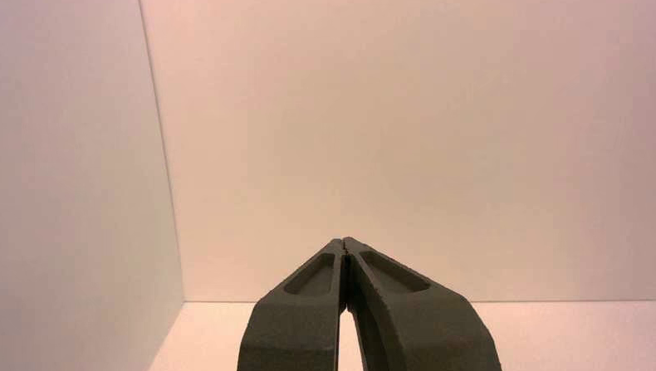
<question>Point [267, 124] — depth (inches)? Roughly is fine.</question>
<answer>roughly 23 in</answer>
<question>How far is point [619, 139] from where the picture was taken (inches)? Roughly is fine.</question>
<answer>roughly 23 in</answer>
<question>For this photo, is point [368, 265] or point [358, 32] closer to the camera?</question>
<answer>point [368, 265]</answer>
